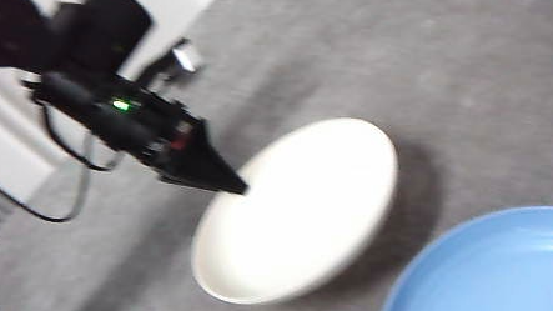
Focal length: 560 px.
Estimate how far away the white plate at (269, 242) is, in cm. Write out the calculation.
Physical size ≈ 19.1 cm
Edge pixels: (216, 295), (380, 131)
Size in the image = √((380 - 216)² + (295 - 131)²) = 232 px
Depth = focal length × physical size / size in the image = 560 × 19.1 / 232 = 46.1 cm
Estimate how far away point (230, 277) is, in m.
0.485
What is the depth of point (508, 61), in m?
0.519
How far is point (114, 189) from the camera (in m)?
0.684
